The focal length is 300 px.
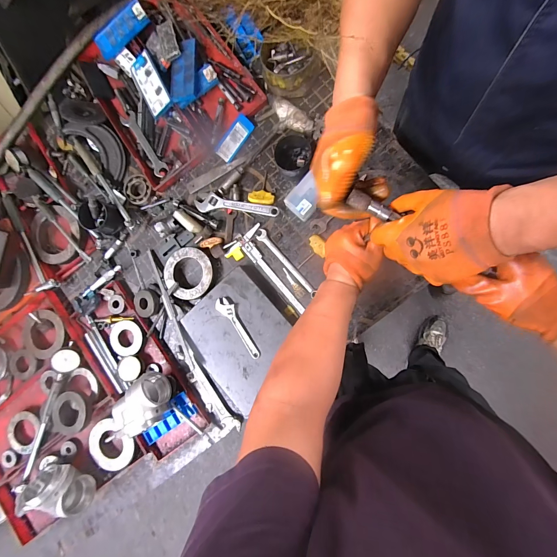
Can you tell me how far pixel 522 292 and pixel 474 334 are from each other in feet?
4.079

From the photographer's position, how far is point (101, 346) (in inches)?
28.38

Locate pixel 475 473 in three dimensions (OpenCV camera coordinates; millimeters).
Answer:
(184, 182, 276)

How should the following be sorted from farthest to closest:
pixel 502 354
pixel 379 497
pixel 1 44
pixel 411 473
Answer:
pixel 502 354 > pixel 1 44 > pixel 411 473 > pixel 379 497

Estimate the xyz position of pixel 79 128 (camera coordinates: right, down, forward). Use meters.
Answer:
(-0.504, -0.381, 0.753)

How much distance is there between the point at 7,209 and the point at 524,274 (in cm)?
98.5

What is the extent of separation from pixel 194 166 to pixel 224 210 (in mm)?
137

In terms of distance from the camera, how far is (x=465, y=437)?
31.5 cm

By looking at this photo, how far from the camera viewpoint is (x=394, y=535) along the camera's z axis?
0.701 ft

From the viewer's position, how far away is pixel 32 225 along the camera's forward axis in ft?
2.398

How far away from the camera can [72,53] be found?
2.327 ft

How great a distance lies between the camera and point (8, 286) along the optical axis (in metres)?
0.715

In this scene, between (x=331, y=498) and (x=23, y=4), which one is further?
(x=23, y=4)

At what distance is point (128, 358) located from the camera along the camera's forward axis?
692 mm

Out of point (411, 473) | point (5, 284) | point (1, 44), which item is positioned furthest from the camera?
point (1, 44)

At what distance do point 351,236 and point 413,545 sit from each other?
35.4cm

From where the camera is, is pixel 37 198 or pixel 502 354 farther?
pixel 502 354

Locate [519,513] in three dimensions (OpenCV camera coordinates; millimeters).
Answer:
(190, 186, 234)

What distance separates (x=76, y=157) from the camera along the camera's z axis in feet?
2.486

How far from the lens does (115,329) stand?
2.328ft

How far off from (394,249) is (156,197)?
22.97 inches

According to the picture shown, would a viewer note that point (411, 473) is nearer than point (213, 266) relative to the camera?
Yes

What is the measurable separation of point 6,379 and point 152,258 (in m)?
0.516
